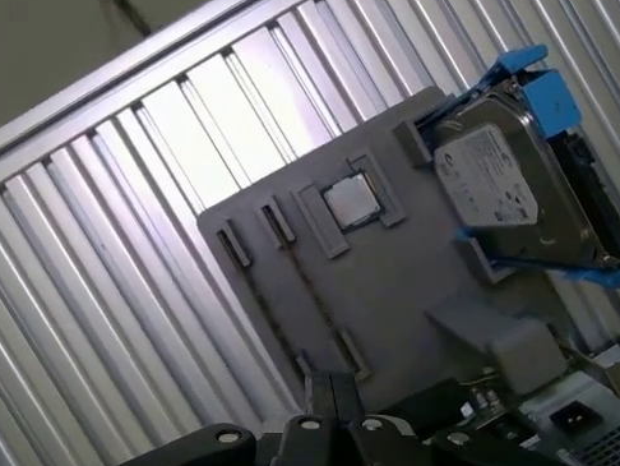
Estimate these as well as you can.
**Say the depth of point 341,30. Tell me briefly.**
Somewhere near 378mm.

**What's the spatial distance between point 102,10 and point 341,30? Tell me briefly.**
~815mm

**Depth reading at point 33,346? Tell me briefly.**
Roughly 375mm from the viewpoint.

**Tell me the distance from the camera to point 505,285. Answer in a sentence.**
That's 379mm.

